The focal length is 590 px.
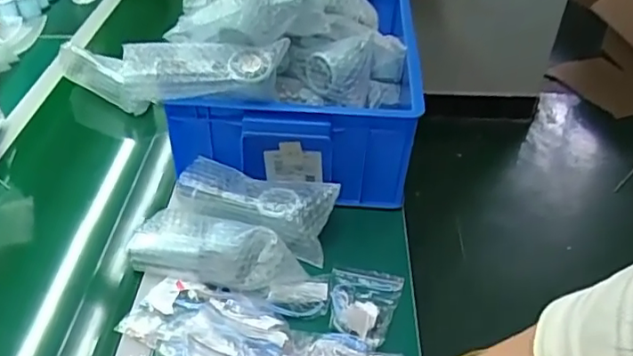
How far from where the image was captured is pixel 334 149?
77.8cm

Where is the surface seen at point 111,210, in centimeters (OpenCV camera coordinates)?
(-33.3, 5.2, 92.5)

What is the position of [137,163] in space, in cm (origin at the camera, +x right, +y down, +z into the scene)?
(-34.8, -2.9, 111.3)

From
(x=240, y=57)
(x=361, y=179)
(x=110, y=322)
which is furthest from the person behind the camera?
(x=361, y=179)

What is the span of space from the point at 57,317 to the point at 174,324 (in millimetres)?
203

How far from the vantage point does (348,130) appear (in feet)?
2.480

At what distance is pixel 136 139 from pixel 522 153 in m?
1.556

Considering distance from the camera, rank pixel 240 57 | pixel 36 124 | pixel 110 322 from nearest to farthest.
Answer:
pixel 110 322 < pixel 240 57 < pixel 36 124

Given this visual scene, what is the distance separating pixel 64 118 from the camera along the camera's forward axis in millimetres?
1129

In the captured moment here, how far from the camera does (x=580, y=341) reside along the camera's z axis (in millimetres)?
297

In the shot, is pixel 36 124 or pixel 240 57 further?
pixel 36 124

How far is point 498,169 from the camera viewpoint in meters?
2.128

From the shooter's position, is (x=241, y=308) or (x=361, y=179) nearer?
(x=241, y=308)

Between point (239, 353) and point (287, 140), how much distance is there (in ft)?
0.998

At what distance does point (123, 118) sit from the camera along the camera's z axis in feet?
3.440

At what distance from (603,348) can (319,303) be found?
430 mm

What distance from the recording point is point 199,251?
0.689 m

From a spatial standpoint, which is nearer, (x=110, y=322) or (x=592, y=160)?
(x=110, y=322)

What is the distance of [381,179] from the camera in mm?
816

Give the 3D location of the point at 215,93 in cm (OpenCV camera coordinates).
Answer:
(-12.7, -10.6, 73.4)

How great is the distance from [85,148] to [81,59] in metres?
0.208

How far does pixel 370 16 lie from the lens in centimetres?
90.9

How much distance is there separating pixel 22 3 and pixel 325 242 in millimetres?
953
